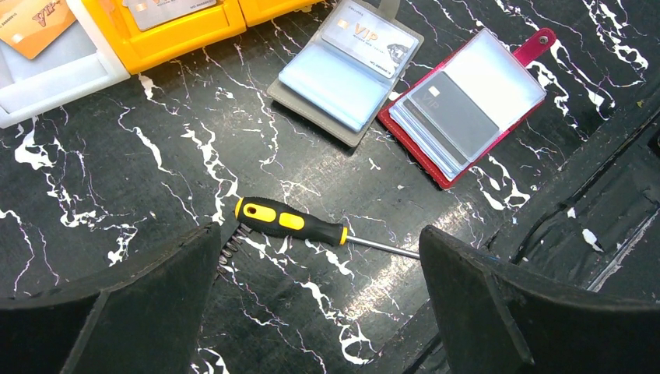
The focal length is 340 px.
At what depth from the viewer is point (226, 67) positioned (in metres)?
0.35

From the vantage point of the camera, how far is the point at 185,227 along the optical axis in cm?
31.5

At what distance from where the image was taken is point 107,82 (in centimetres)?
31.2

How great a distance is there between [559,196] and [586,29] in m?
0.21

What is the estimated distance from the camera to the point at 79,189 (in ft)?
1.04

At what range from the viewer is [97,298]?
0.228 ft

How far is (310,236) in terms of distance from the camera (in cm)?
30.7

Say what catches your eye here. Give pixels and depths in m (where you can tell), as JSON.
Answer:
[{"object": "orange card", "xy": [31, 22], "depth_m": 0.341}, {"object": "grey card", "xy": [168, 9]}, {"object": "black-and-yellow screwdriver", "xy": [293, 220], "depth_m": 0.298}]

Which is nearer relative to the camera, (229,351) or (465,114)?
(229,351)

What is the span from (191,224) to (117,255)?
0.233ft

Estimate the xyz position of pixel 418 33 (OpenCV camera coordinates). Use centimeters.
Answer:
(10.4, -17.3, 36.9)

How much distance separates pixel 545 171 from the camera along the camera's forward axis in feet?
1.15

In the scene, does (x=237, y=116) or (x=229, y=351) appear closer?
(x=229, y=351)

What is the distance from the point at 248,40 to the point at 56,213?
0.830 ft

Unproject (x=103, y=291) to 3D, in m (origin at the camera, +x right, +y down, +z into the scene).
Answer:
(-0.049, 0.022, 0.073)

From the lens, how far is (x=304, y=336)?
303 millimetres

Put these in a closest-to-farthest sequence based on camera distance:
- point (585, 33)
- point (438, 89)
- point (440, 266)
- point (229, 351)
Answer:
point (440, 266), point (229, 351), point (438, 89), point (585, 33)

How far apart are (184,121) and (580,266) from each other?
0.42m
